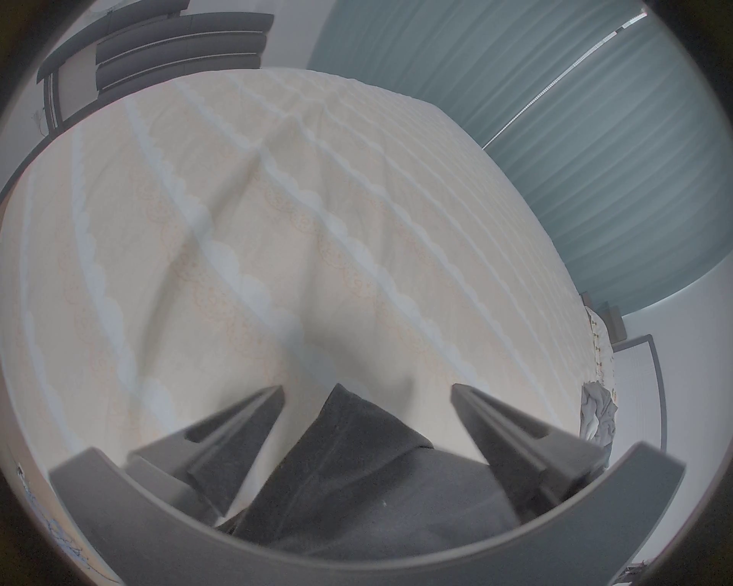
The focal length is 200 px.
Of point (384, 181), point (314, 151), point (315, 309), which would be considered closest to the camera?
point (315, 309)

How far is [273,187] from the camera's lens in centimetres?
13.5

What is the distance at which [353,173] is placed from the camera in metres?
0.186

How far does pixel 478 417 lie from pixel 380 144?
31.6 cm

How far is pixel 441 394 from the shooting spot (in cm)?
14.0

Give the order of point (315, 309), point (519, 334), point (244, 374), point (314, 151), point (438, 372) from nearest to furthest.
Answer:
point (244, 374), point (315, 309), point (438, 372), point (314, 151), point (519, 334)

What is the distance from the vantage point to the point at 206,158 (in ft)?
0.386

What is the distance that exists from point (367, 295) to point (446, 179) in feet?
0.937

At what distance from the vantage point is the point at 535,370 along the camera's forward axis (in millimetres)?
227

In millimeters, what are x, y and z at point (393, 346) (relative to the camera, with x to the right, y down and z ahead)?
(20, 37, 136)

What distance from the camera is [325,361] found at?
11.1 cm

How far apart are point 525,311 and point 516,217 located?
14.79 inches

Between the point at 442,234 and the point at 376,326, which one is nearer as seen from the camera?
the point at 376,326

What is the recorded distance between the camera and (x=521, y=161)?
88.2 cm

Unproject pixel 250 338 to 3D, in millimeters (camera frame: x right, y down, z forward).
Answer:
(-61, 25, 96)

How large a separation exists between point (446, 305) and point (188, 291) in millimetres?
195

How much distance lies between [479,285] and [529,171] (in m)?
1.339

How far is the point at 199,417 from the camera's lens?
0.227ft

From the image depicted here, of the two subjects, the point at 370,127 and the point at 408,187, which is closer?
the point at 408,187

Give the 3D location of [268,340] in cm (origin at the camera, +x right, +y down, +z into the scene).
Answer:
(-5.2, 2.6, 10.0)

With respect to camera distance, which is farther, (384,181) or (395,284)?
(384,181)

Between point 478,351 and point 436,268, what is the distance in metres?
0.094

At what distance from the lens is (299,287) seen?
11.9 cm
